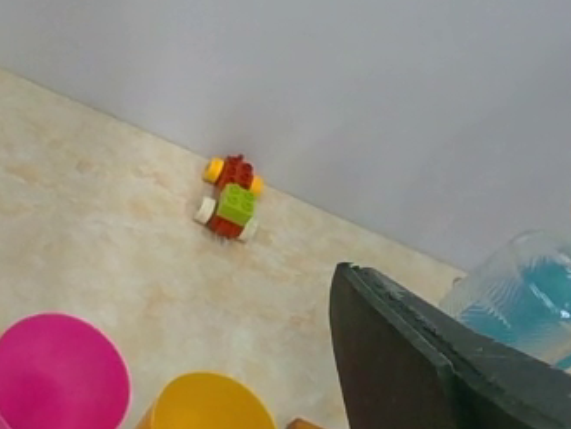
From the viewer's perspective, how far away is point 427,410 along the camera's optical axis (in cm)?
10.5

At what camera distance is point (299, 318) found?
2.505ft

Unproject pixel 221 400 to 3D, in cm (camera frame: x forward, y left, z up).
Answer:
(46.3, 4.1, -11.3)

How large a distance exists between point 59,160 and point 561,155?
516mm

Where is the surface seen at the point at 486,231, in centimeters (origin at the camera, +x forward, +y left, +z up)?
(91.1, -22.3, -1.9)

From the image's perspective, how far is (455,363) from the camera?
0.101 m

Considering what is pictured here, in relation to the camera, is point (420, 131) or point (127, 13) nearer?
point (127, 13)

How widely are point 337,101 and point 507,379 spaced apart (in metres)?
0.710

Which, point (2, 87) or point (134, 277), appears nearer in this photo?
point (134, 277)

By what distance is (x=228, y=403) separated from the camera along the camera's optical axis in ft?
1.522

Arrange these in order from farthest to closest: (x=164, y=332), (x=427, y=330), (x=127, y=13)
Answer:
(x=127, y=13)
(x=164, y=332)
(x=427, y=330)

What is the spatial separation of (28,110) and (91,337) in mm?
399

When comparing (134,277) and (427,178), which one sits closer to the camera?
(134,277)

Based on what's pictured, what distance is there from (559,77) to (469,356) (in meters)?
0.721

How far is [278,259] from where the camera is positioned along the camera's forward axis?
80.2cm

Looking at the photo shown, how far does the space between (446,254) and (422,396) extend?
0.851 meters

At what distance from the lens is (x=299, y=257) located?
0.819 meters

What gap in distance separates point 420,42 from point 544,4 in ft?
0.355

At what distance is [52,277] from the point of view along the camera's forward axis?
0.639 meters

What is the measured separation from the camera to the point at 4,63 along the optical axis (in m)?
0.766

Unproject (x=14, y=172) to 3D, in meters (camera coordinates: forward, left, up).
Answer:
(0.690, 0.260, 0.040)

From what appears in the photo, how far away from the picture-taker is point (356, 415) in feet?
0.451

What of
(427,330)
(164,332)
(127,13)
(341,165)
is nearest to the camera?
(427,330)
